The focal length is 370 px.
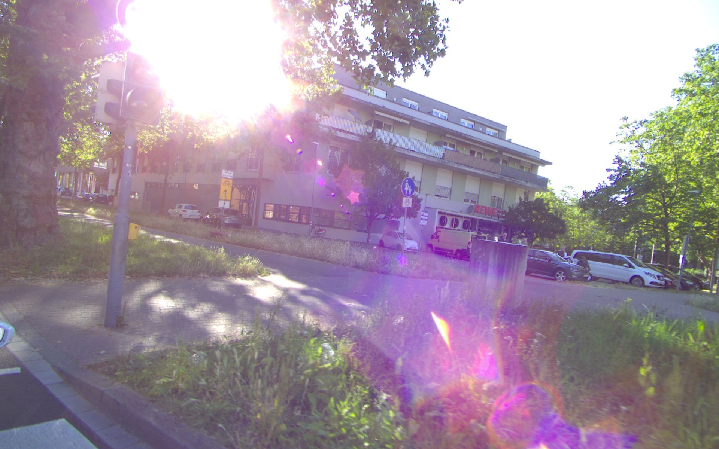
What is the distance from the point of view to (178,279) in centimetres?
748

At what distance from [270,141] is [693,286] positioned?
2926cm

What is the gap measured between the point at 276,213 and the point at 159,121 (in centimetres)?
2891

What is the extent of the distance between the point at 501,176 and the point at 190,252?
33727 millimetres

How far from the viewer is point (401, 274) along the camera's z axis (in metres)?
11.4

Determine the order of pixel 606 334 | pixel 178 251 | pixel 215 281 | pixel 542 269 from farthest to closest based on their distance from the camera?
1. pixel 542 269
2. pixel 178 251
3. pixel 215 281
4. pixel 606 334

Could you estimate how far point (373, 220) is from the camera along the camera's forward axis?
2743 cm

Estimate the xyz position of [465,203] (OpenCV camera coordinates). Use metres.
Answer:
(10.63, -3.02, 37.55)

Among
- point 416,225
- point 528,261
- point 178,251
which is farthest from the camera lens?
point 416,225

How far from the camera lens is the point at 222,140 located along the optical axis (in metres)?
25.7

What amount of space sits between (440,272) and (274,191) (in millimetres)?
23848

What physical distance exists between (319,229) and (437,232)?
9984 millimetres

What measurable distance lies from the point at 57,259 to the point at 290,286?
4.55 metres

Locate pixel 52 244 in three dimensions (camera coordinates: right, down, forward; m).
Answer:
(-6.63, 0.20, 7.94)

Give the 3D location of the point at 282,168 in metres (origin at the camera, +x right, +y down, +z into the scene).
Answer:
(-6.95, -5.65, 32.62)

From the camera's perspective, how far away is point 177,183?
155ft

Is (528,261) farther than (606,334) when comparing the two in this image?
Yes

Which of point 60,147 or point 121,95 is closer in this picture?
point 121,95

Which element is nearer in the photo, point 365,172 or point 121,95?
point 121,95

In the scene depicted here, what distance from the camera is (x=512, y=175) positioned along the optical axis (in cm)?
3829

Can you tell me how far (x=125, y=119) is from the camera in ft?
13.6

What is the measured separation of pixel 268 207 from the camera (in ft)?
111

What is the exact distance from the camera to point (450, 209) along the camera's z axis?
3663cm
